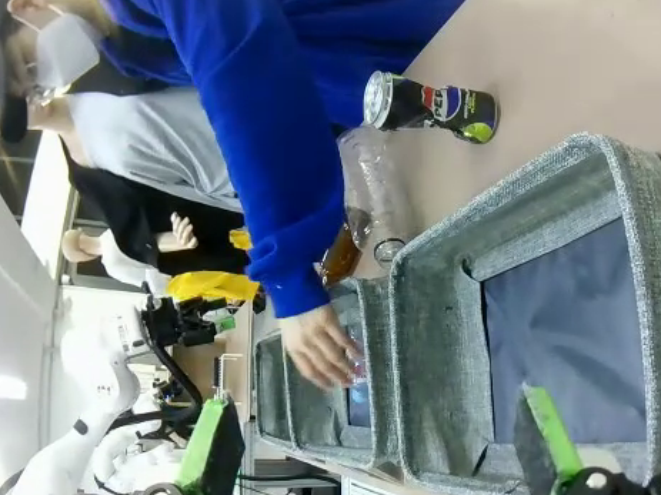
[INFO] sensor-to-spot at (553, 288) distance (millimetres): 397
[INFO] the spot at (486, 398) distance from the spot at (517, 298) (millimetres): 103
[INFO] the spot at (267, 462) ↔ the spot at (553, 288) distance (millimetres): 2492
